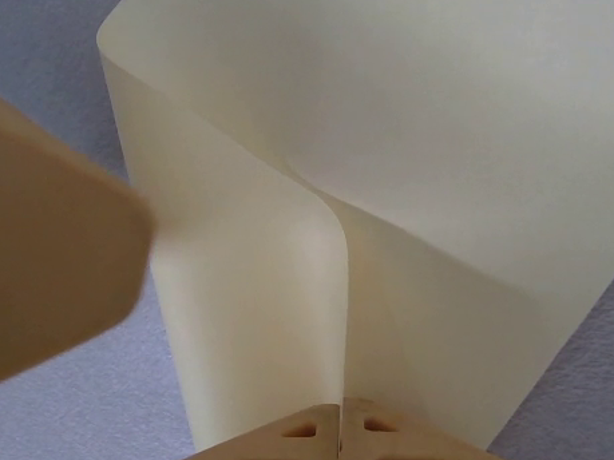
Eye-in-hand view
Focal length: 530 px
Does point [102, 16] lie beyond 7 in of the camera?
Nope
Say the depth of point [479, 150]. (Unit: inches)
About 3.2 in
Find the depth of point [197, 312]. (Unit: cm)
About 10.6 cm
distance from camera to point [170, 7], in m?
About 0.104 m
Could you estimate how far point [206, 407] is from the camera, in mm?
About 106 mm
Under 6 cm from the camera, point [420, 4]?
Nope
